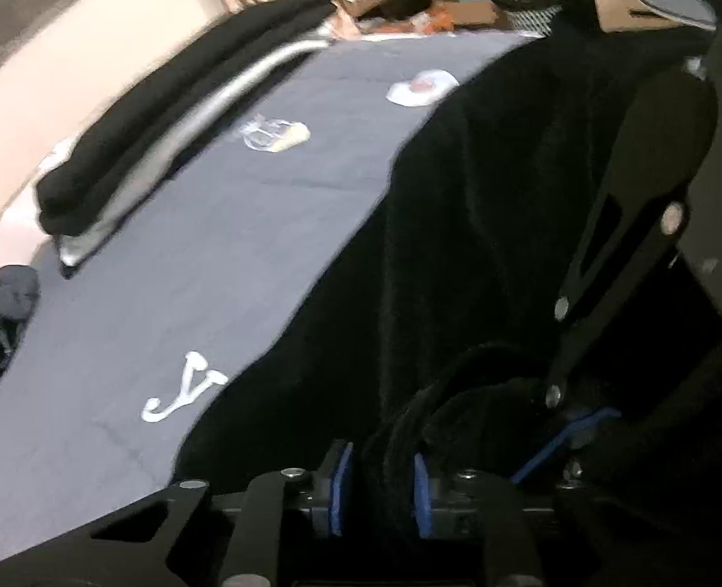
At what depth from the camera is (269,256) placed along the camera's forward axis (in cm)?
35.7

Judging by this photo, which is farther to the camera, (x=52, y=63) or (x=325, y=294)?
(x=52, y=63)

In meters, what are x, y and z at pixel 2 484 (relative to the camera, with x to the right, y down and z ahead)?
(-0.391, 0.191, 0.361)

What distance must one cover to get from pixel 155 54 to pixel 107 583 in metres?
1.751

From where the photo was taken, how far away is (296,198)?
1.301 feet

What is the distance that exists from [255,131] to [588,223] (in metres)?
0.497

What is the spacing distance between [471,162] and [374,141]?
0.129 meters

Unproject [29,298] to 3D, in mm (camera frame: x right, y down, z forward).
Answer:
(-517, -7, 596)

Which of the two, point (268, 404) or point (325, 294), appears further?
point (325, 294)

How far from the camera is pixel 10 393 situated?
0.466m

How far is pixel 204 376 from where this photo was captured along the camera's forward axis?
11.96 inches

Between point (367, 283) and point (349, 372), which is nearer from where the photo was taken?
point (349, 372)

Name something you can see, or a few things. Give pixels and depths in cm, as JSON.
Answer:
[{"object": "black garment", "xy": [471, 226], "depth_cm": 26.6}, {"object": "grey-blue bedspread", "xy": [222, 277], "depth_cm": 36.9}]

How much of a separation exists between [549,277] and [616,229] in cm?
11.5

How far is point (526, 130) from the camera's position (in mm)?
299

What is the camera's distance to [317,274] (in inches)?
12.54

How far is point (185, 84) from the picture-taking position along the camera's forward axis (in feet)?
1.820

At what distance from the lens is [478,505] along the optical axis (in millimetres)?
86
